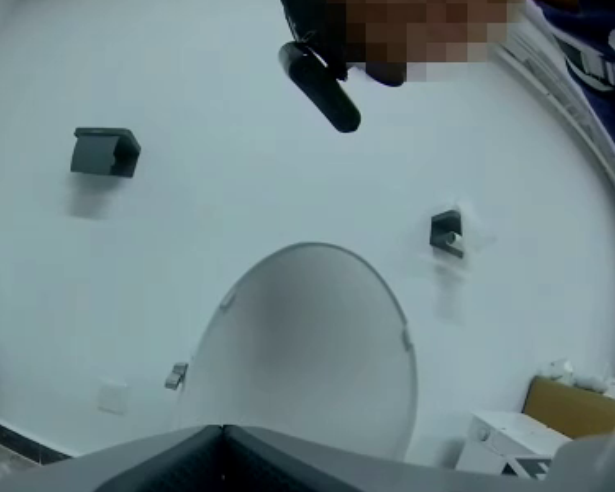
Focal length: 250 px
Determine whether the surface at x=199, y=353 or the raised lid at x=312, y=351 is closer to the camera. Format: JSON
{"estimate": "surface at x=199, y=353"}
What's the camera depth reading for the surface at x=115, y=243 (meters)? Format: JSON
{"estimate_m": 0.588}
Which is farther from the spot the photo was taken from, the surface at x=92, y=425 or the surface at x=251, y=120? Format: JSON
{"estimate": "surface at x=251, y=120"}
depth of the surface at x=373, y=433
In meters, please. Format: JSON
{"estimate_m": 0.359}
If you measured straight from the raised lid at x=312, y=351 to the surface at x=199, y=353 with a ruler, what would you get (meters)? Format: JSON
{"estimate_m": 0.181}
